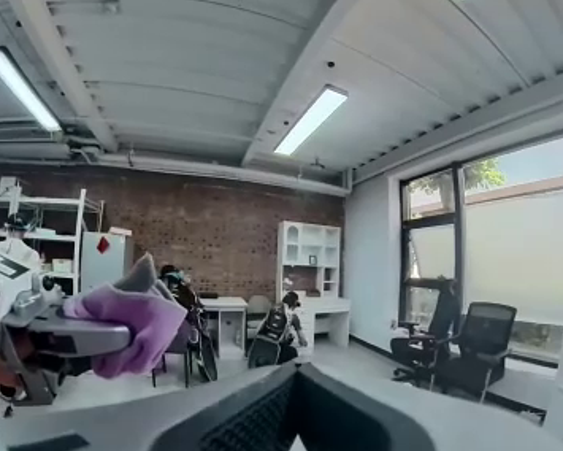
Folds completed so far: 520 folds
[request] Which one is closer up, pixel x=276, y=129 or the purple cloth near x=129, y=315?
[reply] The purple cloth near x=129, y=315, it seems.
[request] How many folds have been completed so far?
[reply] 520 folds have been completed so far.
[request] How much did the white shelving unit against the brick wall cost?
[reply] I can't tell its price from the photo.
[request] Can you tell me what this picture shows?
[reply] It shows a wide view of a room with a brick wall, white furniture, black chairs beside a large window, and a robotic gripper holding a piece of cloth.
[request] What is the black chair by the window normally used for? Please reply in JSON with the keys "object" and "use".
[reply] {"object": "black chair", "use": "sitting on"}
